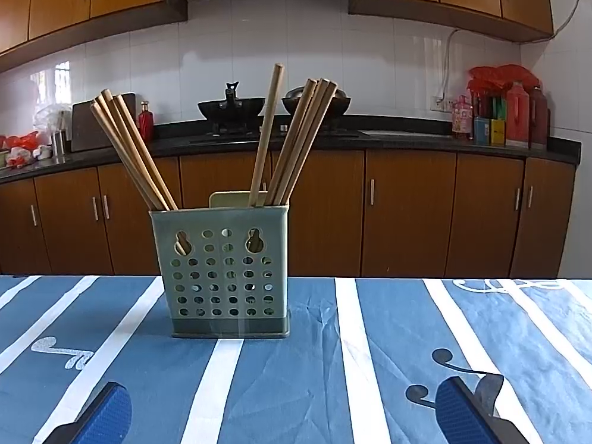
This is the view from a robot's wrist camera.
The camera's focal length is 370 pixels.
Which way in the image, up or down, should the robot move the green perforated utensil holder at (x=224, y=255) to put it at the chopstick at (x=313, y=83)?
Answer:
Up.
Getting the green perforated utensil holder at (x=224, y=255) to the chopstick at (x=313, y=83) means moving it which way on screen, right or left?
Answer:
Right.
Based on the image, is the green perforated utensil holder at (x=224, y=255) more than 7cm across?
Answer:
Yep.
